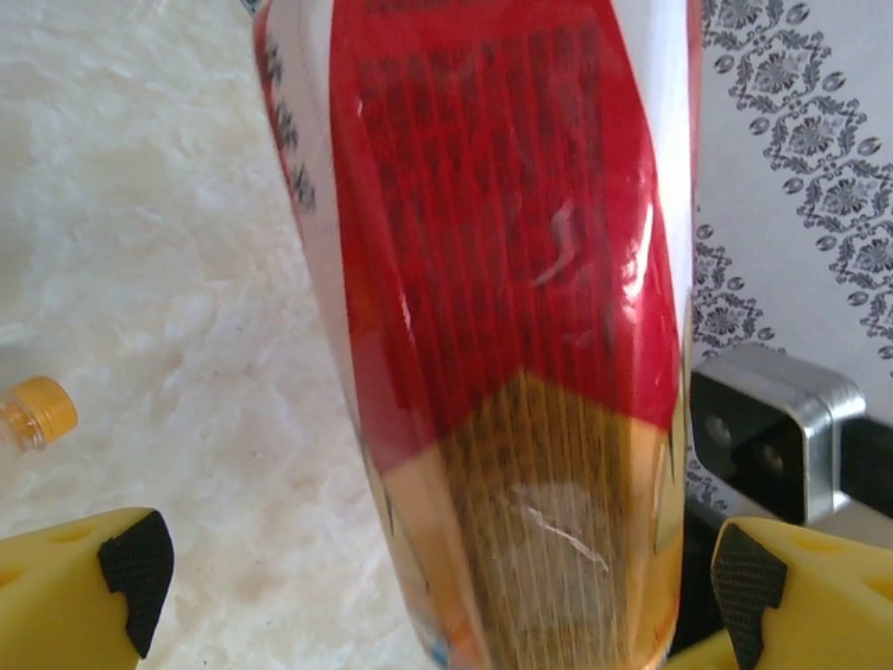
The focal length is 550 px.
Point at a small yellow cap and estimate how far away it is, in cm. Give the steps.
Position in the image: (42, 397)
Endpoints: (29, 380), (65, 433)
Span in the image = √((65 - 29)² + (433 - 380)²) = 64 px
Physical span ≈ 2.8 cm
Distance = focal length × physical span / span in the image = 550 × 2.8 / 64 = 24.1 cm
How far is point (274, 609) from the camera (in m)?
0.320
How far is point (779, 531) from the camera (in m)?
0.083
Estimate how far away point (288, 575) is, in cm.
33.4
